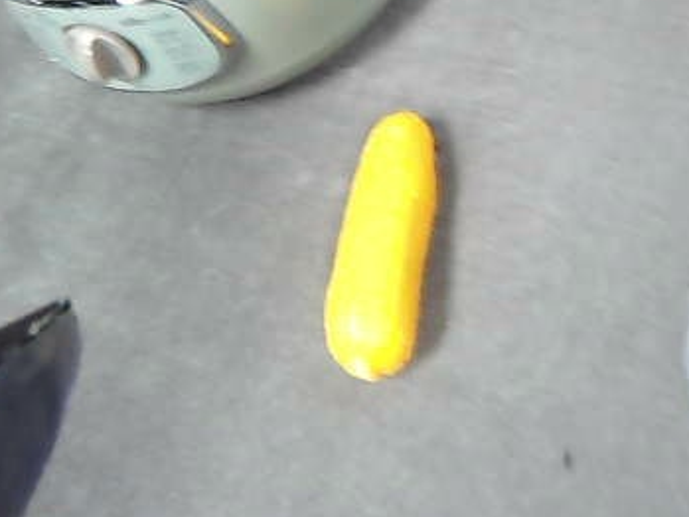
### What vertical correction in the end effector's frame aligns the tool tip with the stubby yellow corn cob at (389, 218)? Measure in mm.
104 down

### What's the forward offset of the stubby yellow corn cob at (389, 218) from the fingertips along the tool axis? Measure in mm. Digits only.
259

